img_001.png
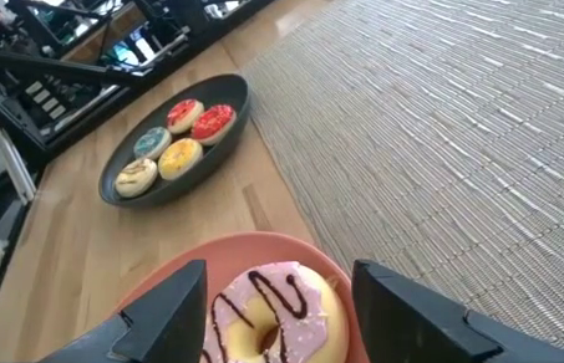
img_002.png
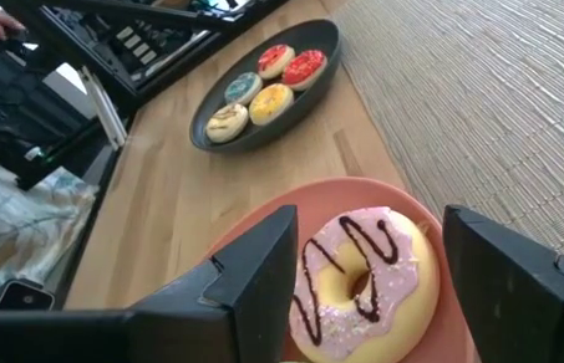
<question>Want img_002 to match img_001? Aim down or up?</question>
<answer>up</answer>
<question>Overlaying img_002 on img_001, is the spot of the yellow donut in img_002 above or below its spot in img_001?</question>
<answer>above</answer>
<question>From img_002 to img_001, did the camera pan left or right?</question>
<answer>right</answer>
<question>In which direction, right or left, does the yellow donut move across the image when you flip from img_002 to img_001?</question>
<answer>left</answer>
